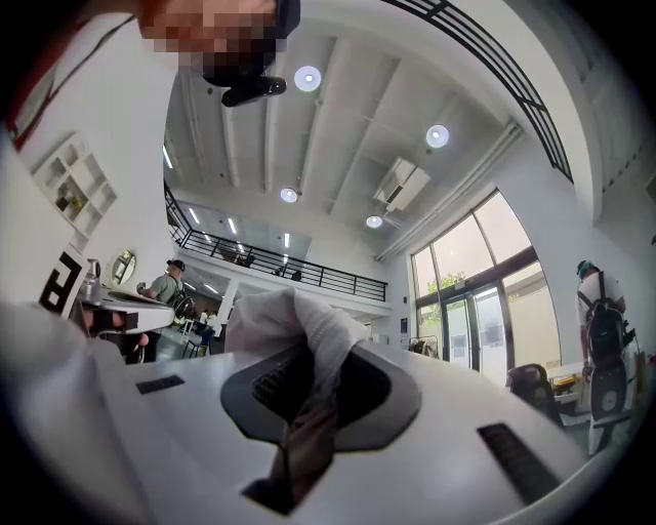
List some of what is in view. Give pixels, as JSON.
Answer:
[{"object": "cloth", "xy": [292, 313]}]

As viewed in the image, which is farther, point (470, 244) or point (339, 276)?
point (339, 276)

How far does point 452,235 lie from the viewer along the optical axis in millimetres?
3845

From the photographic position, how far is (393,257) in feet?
19.882

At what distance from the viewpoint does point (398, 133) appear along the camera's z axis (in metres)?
3.274

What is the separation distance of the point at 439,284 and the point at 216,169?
9248 mm

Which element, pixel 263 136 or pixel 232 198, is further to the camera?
pixel 232 198

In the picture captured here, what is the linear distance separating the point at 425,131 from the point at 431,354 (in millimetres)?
5771

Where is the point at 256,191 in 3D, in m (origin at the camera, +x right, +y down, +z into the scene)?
(-3.056, -2.997, 6.036)

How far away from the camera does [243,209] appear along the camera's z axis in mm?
5728

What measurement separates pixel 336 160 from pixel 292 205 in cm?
270.4

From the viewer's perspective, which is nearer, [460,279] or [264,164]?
[460,279]

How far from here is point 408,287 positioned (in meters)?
4.801

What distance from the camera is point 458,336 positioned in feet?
9.544

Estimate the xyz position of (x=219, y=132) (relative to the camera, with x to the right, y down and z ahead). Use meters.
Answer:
(-3.760, -4.471, 3.807)

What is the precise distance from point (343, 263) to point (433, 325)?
3.784 m

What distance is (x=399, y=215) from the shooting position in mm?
5355

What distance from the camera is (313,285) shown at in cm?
508.1
